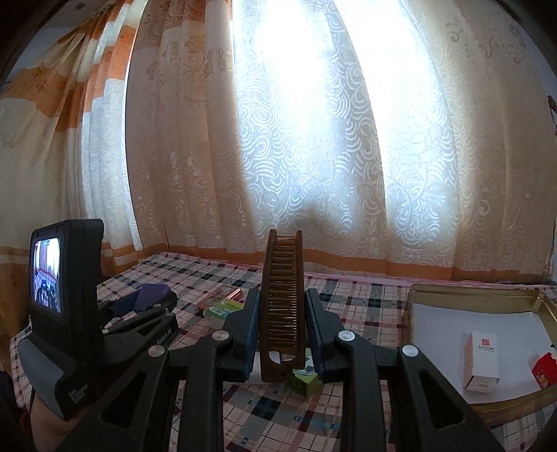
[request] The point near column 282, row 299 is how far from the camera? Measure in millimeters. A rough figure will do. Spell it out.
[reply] one hundred fourteen millimetres
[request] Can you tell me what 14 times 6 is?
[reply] 14 times 6 is 84.
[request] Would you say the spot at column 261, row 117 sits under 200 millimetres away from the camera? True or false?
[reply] false
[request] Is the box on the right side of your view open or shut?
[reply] It is open.
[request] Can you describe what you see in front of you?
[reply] I see black gripper equipment in front of a table with a striped cloth, some small items and a white-lined box on it, and bright curtained windows behind.
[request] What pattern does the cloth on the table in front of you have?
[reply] The cloth has a striped pattern.
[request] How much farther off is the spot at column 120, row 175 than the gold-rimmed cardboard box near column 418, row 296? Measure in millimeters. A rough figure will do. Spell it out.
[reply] three hundred thirty-two millimetres
